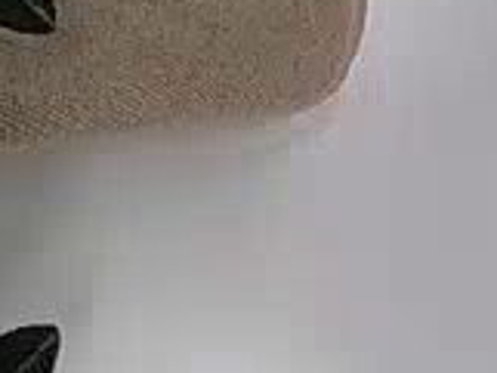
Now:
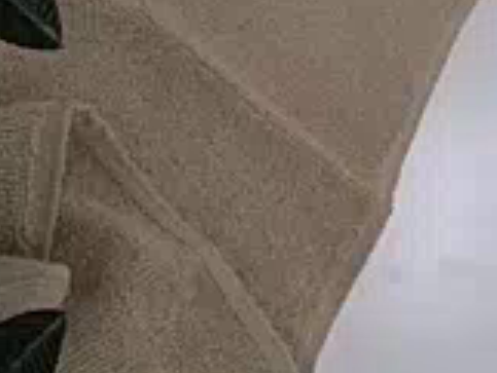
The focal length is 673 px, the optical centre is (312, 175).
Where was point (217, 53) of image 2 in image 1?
out of view
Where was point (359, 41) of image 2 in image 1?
out of view
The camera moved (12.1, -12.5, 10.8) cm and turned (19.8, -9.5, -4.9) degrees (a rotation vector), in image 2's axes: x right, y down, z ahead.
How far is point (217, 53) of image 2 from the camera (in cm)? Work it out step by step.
In image 1: out of view, so can't triangulate
Depth: about 31.1 cm
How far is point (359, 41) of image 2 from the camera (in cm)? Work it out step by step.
In image 1: out of view, so can't triangulate
Depth: about 36.3 cm
